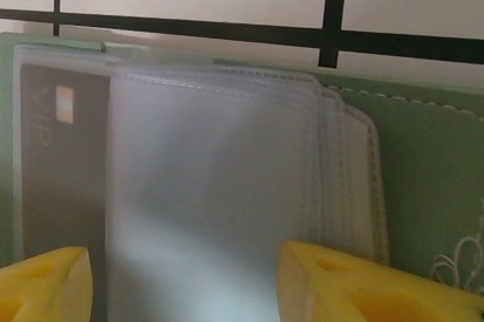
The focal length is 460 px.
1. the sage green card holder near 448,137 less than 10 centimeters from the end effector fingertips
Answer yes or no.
yes
